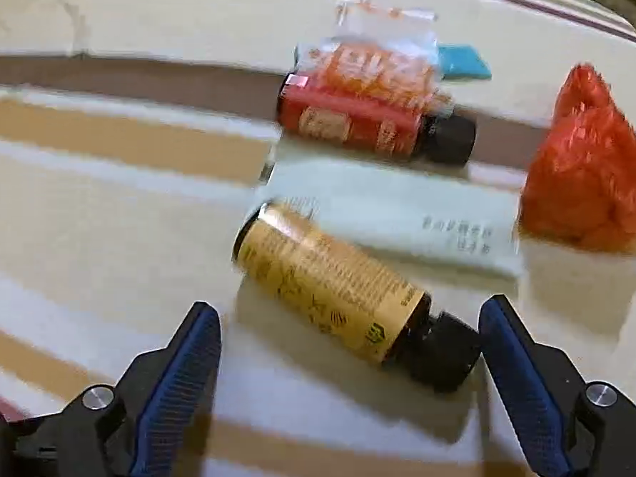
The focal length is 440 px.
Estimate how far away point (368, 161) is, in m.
0.156
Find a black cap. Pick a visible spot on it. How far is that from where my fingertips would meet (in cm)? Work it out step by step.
Where the fingertips would meet: at (347, 311), depth ≈ 13.1 cm
Black cap: at (447, 141), depth ≈ 14.9 cm
Forward = object depth - fingertip depth = 14.9 - 13.1 = 1.8 cm
Right of the fingertips ≈ 3.5 cm
Down from the fingertips ≈ -5.4 cm
Distance = sqrt(forward^2 + right^2 + down^2) = sqrt(1.8^2 + 3.5^2 + (-5.4)^2) = 6.7 cm
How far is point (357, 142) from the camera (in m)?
0.153
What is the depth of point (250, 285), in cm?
12.8
